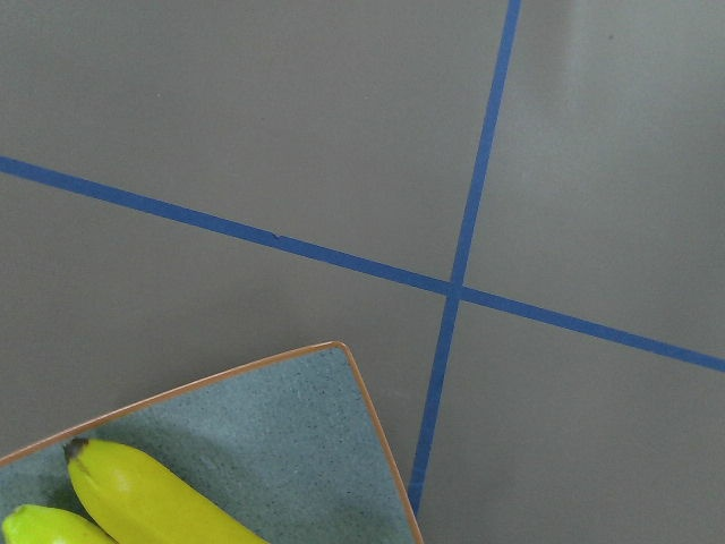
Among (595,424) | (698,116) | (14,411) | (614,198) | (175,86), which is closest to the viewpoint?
(14,411)

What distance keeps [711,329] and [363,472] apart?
31.8cm

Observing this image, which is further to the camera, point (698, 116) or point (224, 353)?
point (698, 116)

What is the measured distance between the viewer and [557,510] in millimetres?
381

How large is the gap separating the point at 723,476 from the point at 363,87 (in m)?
0.413

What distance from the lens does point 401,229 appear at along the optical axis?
15.16 inches

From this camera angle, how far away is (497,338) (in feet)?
1.277

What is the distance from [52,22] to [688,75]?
0.504m

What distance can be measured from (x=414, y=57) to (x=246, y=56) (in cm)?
12.7

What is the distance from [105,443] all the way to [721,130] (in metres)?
0.525

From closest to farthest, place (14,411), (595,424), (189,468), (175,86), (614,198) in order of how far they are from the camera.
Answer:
(189,468) → (14,411) → (175,86) → (595,424) → (614,198)

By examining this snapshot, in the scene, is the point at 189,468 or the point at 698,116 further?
the point at 698,116

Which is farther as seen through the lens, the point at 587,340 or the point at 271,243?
the point at 587,340

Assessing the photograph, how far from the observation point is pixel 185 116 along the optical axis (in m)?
0.364

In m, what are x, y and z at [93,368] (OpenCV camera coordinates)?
(-0.170, 0.060, 0.332)

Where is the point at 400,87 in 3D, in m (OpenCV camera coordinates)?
(0.029, -0.142, 0.400)

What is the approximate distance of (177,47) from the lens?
369 millimetres

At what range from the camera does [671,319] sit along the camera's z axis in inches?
16.58

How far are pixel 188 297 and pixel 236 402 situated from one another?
90 mm

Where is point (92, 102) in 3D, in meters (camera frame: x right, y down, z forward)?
(-0.181, -0.115, 0.353)

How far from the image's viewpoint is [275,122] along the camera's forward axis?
37.6 centimetres

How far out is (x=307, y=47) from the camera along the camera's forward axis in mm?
389

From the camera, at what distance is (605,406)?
0.400 m
